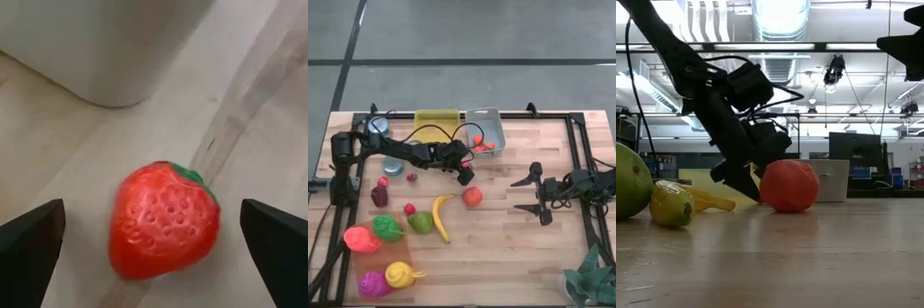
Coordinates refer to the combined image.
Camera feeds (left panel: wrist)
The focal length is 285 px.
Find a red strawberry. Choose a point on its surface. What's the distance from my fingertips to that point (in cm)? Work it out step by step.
Where the fingertips would meet: pixel (154, 209), depth ≈ 11.0 cm
Red strawberry: pixel (163, 218), depth ≈ 9.4 cm
Forward = object depth − fingertip depth = 9.4 − 11.0 = -1.6 cm
Right of the fingertips ≈ 0.1 cm
Down from the fingertips ≈ 0.0 cm
Distance = √(forward² + right² + down²) = √((-1.6)² + 0.1² + 0.0²) = 1.6 cm
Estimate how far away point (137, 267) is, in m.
0.094
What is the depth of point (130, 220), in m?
0.095
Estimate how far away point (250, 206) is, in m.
0.100
